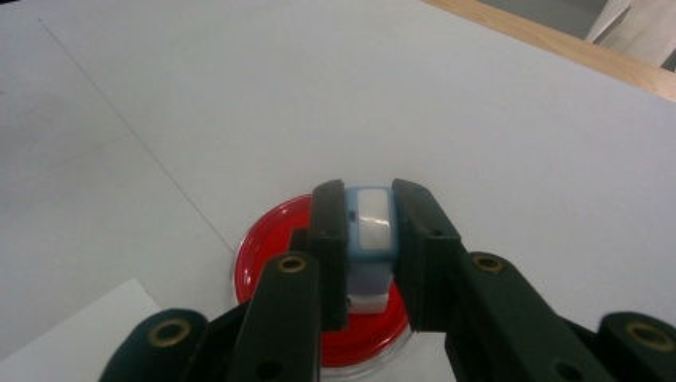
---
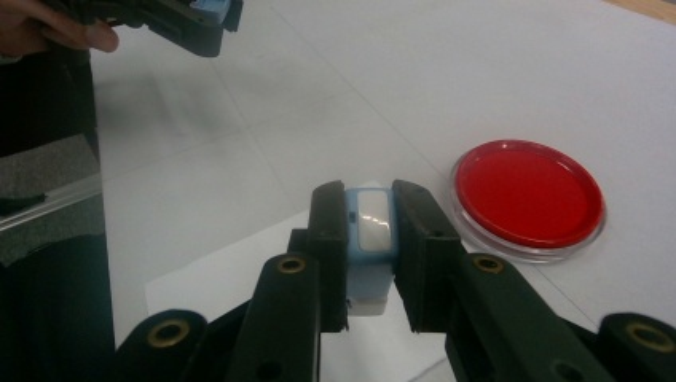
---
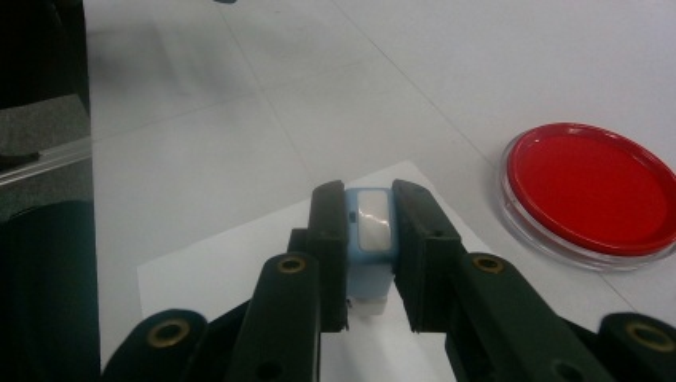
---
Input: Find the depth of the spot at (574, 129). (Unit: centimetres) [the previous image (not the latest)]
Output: The camera depth at the spot at (574, 129) is 23.8 cm.
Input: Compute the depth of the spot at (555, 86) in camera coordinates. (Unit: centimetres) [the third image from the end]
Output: The camera depth at the spot at (555, 86) is 25.6 cm.
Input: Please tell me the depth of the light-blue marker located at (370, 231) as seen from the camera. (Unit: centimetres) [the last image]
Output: The estimated depth of the light-blue marker located at (370, 231) from the camera is 9.1 cm.
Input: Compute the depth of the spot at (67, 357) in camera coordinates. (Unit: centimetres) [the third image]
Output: Relative to the camera, the spot at (67, 357) sits at a depth of 21.0 cm.
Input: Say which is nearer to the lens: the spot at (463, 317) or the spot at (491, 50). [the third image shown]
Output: Of the spot at (491, 50) and the spot at (463, 317), the one nearer the lens is the spot at (463, 317).
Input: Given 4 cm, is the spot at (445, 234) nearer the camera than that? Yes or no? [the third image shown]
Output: No
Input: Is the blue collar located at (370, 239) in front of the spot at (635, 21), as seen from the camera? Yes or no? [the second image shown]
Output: Yes
